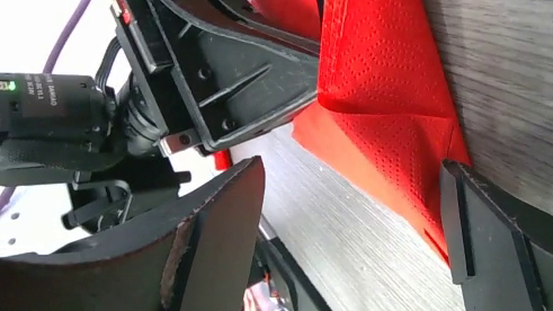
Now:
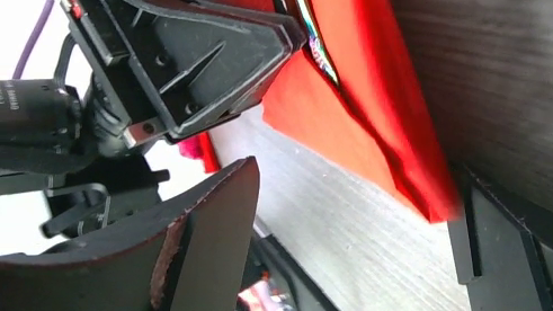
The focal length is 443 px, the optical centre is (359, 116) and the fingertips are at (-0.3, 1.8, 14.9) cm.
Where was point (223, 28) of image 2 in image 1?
[271, 52]
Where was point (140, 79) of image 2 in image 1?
[181, 90]
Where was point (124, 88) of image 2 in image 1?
[163, 96]
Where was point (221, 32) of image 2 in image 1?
[268, 55]
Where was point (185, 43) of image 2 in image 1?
[229, 60]
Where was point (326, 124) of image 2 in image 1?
[358, 153]
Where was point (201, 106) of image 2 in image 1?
[238, 124]
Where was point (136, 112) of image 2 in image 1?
[174, 121]
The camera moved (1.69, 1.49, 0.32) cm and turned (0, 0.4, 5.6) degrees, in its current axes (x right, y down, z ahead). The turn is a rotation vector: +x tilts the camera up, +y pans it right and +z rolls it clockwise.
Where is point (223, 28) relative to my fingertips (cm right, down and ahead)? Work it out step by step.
Same point in image 1: (271, 52)
Lens distortion: small
Corrected for the turn = (271, 52) rotated by (0, -0.4, -5.6) degrees = (262, 61)
Parallax in x = 262 − 223 = 39 px
Pixels from centre = 262 − 359 = -97 px
Depth = (focal length × move right − pixels from centre × move ahead) ÷ parallax = (443 × 1.69 − (-97) × 0.32) ÷ 39 = (748.67 − (-31.04)) ÷ 39 = 779.71 ÷ 39 = 20.0 cm
Right of the camera = (x − centre x) × depth ÷ focal length = (223 − 359) × 20.0 ÷ 443 = -6.1 cm
Down from the camera = (y − centre y) × depth ÷ focal length = (28 − 116) × 20.0 ÷ 443 = -4.0 cm
Offset = (right, down, depth) − fingertips = (-6.1, -4.0, 20.0) − (-0.3, 1.8, 14.9) = (-5.8, -5.8, 5.1) cm
If I closed now, would that point be between the fingertips? no
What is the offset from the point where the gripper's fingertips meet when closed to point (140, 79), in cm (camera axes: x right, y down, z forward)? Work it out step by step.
Same point in image 1: (181, 90)
Lens distortion: small
Corrected for the turn = (181, 90) rotated by (0, -0.4, -5.6) degrees = (176, 108)
Parallax in x = 176 − 140 = 36 px
Pixels from centre = 176 − 359 = -183 px
Depth = (focal length × move right − pixels from centre × move ahead) ÷ parallax = (443 × 1.69 − (-183) × 0.32) ÷ 36 = (748.67 − (-58.56)) ÷ 36 = 807.23 ÷ 36 = 22.4 cm
Right of the camera = (x − centre x) × depth ÷ focal length = (140 − 359) × 22.4 ÷ 443 = -11.1 cm
Down from the camera = (y − centre y) × depth ÷ focal length = (79 − 116) × 22.4 ÷ 443 = -1.9 cm
Offset = (right, down, depth) − fingertips = (-11.1, -1.9, 22.4) − (-0.3, 1.8, 14.9) = (-10.8, -3.7, 7.5) cm
If I closed now, would that point be between the fingertips? no
